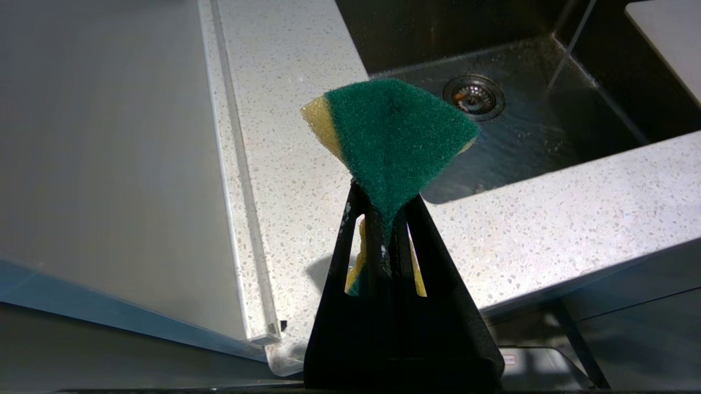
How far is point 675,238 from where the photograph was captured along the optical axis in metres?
0.310

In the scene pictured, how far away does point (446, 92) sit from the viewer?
0.700m
